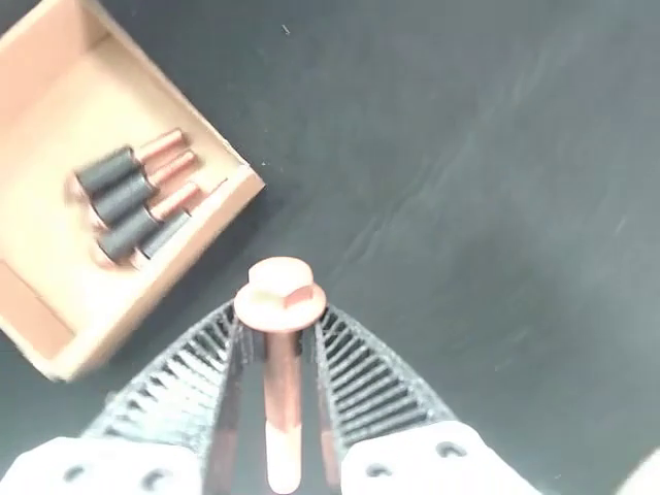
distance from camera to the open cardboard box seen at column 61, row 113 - 29.0 centimeters
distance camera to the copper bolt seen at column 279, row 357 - 12.0 centimeters
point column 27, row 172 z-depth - 29.1 centimeters
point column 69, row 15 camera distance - 27.0 centimeters
